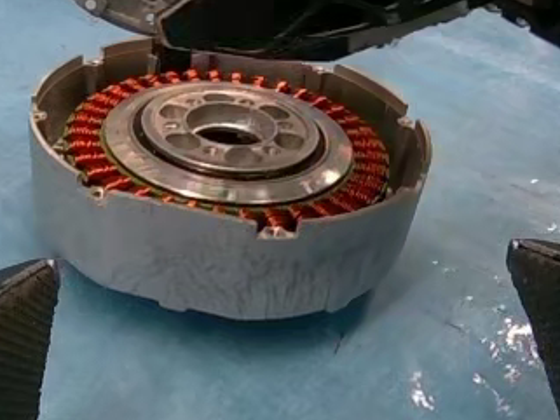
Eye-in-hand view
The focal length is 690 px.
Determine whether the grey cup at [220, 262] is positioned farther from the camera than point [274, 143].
No
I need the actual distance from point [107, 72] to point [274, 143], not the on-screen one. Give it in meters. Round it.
Somewhere around 0.05 meters.
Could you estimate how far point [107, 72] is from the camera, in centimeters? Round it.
Maybe 17 centimeters.
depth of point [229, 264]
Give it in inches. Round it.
Roughly 5 inches.
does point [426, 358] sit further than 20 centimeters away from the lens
No
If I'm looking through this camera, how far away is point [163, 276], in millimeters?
The camera is 128 millimeters from point [163, 276].
